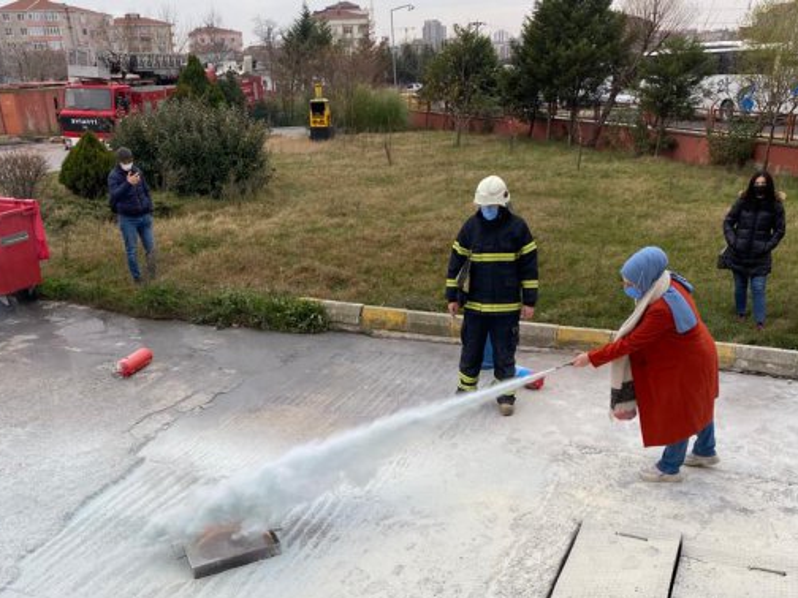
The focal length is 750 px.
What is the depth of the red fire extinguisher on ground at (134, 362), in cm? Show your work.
Opposite edges: (116, 373), (152, 352)
Real size ~ 39.0 cm
Size in pixels = sqrt((152 - 116)**2 + (373 - 352)**2) = 42 px
Distance from the camera = focal length * real size / size in pixels = 750 * 39.0 / 42 = 696.4 cm
